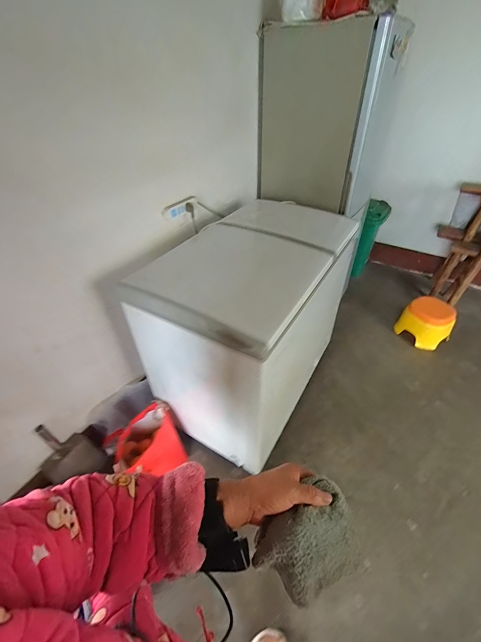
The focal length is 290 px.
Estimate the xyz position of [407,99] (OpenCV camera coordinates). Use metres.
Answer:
(1.081, -1.434, 1.876)

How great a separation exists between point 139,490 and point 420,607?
4.199 feet

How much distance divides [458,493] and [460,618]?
16.88 inches

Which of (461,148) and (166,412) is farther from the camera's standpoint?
(461,148)

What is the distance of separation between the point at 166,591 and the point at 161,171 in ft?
5.056

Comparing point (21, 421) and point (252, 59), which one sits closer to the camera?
point (21, 421)

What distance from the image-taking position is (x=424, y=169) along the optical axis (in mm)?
2209

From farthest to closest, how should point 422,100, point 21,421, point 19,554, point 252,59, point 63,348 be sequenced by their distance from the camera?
point 422,100
point 252,59
point 63,348
point 21,421
point 19,554

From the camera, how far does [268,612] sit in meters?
0.989

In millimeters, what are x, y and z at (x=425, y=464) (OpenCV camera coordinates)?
(875, 679, 1371)

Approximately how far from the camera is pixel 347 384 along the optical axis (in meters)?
1.711

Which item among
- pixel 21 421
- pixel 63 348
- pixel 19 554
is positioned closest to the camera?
pixel 19 554

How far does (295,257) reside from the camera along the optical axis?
1.299 meters

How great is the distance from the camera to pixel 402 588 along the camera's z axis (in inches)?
41.06

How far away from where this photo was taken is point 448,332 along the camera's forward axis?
6.119ft

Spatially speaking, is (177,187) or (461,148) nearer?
(177,187)

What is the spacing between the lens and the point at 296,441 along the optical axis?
1464 mm

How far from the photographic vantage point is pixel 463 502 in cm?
123.5

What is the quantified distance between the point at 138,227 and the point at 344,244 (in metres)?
0.875

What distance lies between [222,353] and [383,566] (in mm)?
1001

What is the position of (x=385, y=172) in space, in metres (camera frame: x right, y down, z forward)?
(1.138, -1.162, 2.264)

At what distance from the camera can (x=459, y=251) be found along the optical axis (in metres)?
2.125

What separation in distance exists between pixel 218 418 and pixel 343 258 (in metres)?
0.924
